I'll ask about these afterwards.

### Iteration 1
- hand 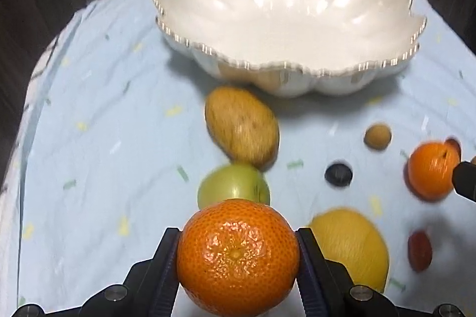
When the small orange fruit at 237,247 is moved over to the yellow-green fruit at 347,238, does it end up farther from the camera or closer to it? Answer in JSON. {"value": "farther"}
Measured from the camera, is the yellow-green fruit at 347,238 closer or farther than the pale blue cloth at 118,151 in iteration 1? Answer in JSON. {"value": "closer"}
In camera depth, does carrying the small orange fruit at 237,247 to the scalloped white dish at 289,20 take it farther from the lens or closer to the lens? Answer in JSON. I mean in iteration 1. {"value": "farther"}

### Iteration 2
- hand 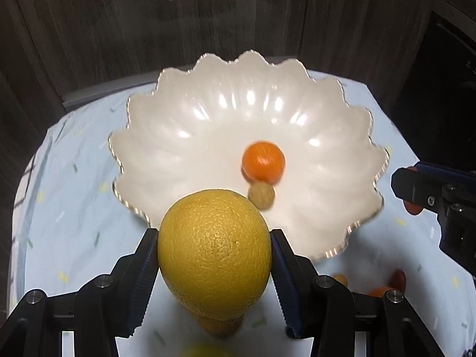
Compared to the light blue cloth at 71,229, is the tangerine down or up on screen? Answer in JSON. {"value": "up"}
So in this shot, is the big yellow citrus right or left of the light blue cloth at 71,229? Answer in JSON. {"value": "right"}
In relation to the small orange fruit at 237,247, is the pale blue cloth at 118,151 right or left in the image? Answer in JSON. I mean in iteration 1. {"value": "left"}
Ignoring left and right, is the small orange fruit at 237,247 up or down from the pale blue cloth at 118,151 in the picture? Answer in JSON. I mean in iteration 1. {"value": "down"}

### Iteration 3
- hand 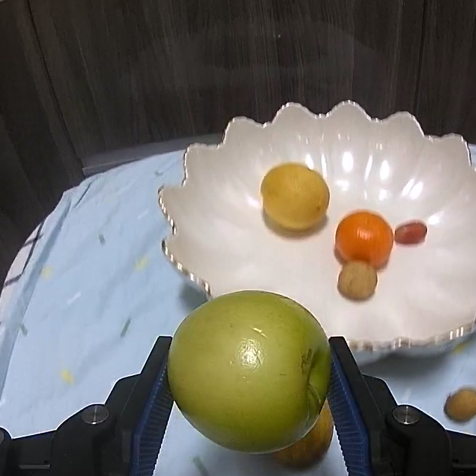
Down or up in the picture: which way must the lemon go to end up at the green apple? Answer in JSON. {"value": "down"}
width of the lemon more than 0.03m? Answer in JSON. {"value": true}
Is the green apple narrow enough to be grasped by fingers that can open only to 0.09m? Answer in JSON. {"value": true}
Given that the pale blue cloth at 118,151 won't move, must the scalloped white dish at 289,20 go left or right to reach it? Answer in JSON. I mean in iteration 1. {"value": "left"}
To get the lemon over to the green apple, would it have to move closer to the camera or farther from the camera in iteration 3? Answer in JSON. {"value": "closer"}
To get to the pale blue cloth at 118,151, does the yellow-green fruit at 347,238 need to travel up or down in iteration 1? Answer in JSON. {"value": "up"}
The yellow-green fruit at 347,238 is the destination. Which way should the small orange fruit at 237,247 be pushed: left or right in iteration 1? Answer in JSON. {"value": "right"}
